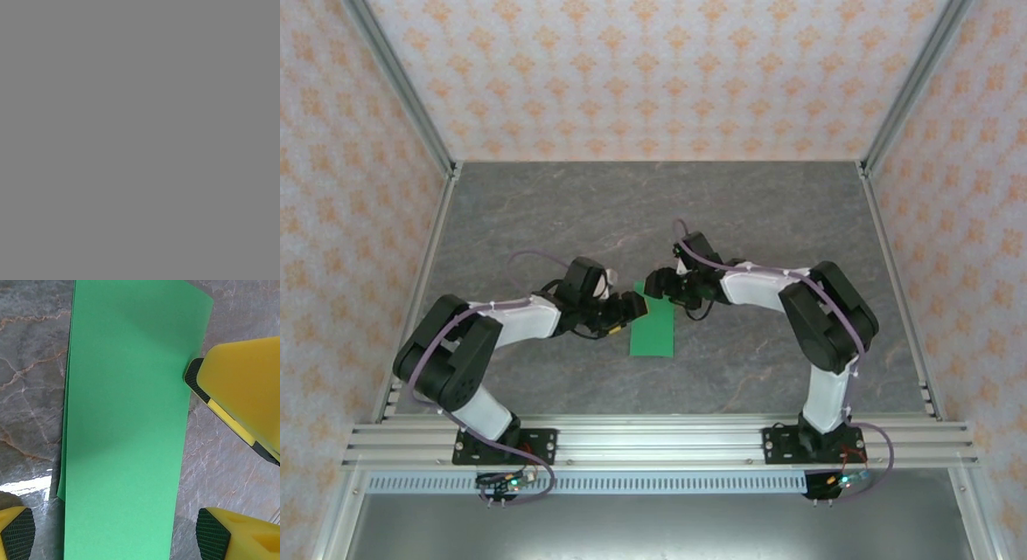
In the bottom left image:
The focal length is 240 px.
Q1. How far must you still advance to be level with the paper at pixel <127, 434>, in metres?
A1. About 0.040 metres along the axis.

